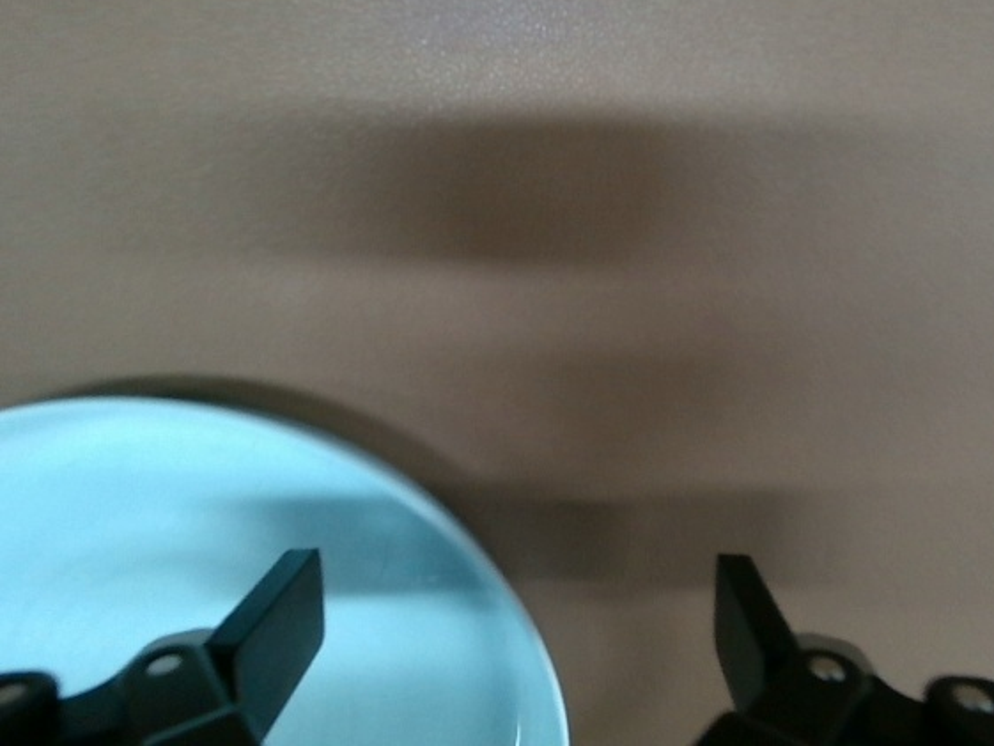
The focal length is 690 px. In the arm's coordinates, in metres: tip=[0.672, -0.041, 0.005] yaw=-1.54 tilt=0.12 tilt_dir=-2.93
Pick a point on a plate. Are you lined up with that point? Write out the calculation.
Plate: pixel (213, 567)
Going straight down, the gripper lands at: (527, 559)
Error right in the picture ≈ -0.074 m
Error up in the picture ≈ 0.002 m
Picture right, in the arm's axes = (cos(yaw), sin(yaw)) = (cos(-1.54), sin(-1.54)) = (0.031, -1.000)
Picture up, in the arm's axes = (-sin(yaw), cos(yaw)) = (1.000, 0.031)
Move = error right × picture right + error up × picture up = -0.074 × (0.031, -1.000) + 0.002 × (1.000, 0.031) = (0.000, 0.074) m
Goal = tip + move = (0.672, -0.041) + (0.000, 0.074) = (0.672, 0.033) m
Distance to move = √(0.000² + 0.074²) = 0.074 m
Lined up (within 0.02 m)? 0.074 ≥ 0.02, so no
